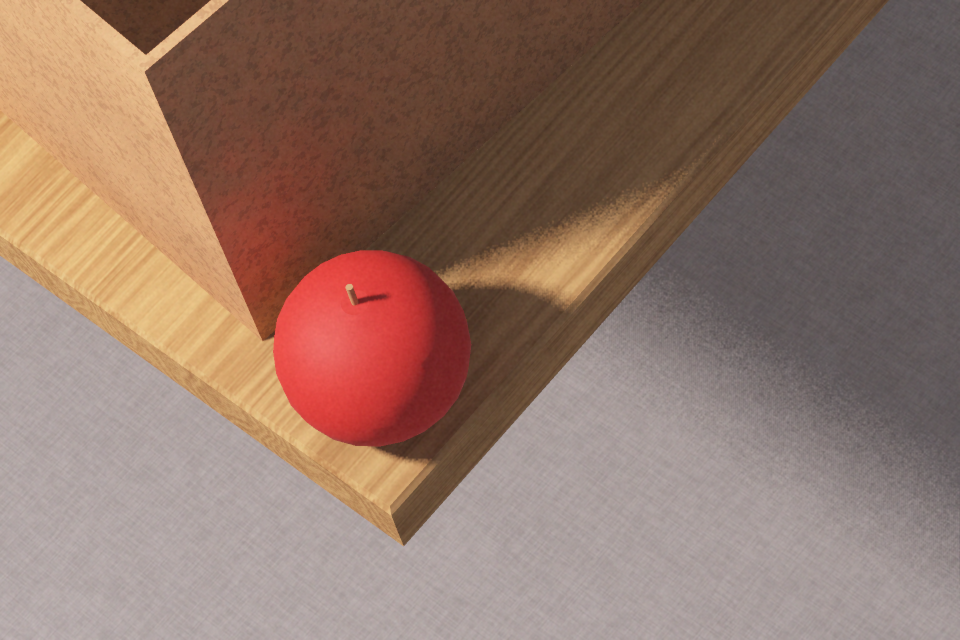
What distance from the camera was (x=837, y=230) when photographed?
179.1cm

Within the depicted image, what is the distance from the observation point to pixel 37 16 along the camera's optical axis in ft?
3.120

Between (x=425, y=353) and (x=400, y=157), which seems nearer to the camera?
(x=425, y=353)

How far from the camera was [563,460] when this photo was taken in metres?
1.739

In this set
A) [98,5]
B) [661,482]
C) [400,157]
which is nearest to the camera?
[400,157]

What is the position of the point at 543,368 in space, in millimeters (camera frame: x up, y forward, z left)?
(-17, 1031, -23)

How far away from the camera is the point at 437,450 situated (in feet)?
3.294

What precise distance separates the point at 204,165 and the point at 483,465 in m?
0.817

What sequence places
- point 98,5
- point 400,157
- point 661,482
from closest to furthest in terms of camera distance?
point 400,157 → point 98,5 → point 661,482

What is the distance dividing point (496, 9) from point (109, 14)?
0.183 meters

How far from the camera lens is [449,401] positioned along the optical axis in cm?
98.2

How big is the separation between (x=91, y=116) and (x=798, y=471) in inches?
31.63

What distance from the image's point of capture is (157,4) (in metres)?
1.119

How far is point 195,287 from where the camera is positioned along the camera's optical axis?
41.49 inches

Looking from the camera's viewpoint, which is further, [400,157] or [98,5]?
[98,5]

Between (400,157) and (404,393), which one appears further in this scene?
(400,157)

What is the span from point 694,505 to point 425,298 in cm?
76.3

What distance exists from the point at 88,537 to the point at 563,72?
0.771 m

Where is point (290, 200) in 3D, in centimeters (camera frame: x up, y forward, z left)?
(4.1, 99.6, 6.6)

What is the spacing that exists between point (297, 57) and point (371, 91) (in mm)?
50

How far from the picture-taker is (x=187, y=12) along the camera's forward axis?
3.659 ft

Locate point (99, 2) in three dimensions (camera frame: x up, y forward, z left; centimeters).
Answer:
(12.4, 112.4, 14.9)

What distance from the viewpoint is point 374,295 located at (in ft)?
3.170
